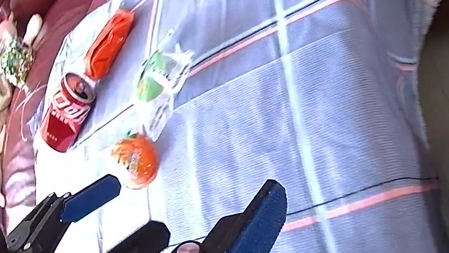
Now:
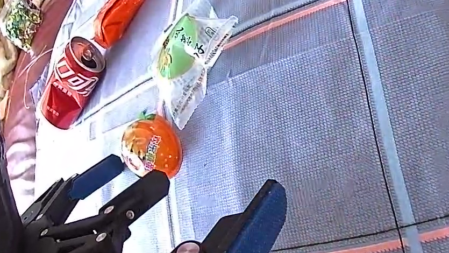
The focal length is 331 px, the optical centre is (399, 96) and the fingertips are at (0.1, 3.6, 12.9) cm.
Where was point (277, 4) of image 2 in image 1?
[226, 38]
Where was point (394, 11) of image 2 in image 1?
[308, 36]
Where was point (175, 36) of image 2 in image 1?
[148, 69]
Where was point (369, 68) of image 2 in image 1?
[289, 83]
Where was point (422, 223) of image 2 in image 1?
[328, 202]
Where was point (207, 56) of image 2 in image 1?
[173, 83]
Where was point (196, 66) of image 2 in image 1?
[165, 92]
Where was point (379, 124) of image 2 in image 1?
[295, 126]
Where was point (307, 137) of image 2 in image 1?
[246, 141]
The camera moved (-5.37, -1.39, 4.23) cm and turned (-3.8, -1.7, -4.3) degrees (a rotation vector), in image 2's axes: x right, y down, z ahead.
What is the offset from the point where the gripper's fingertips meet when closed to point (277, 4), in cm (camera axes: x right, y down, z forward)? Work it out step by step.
Same point in image 1: (226, 38)
Lens distortion: too large to triangulate
Estimated depth ≈ 21.7 cm
Right of the camera ≈ -8.6 cm
Down from the camera ≈ -6.5 cm
From the fingertips = (right, down, depth) − fingertips = (-8.6, -6.5, 21.7) − (0.1, 3.6, 12.9) = (-8.7, -10.1, 8.8) cm
Would the fingertips close on that exact spot? no
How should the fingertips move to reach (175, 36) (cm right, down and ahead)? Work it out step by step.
Same point in image 1: (148, 69)
Lens distortion: too large to triangulate
Estimated depth ≈ 19.1 cm
Right of the camera ≈ -15.7 cm
Down from the camera ≈ -4.2 cm
From the fingertips = (right, down, depth) − fingertips = (-15.7, -4.2, 19.1) − (0.1, 3.6, 12.9) = (-15.8, -7.8, 6.2) cm
Would the fingertips close on that exact spot? no
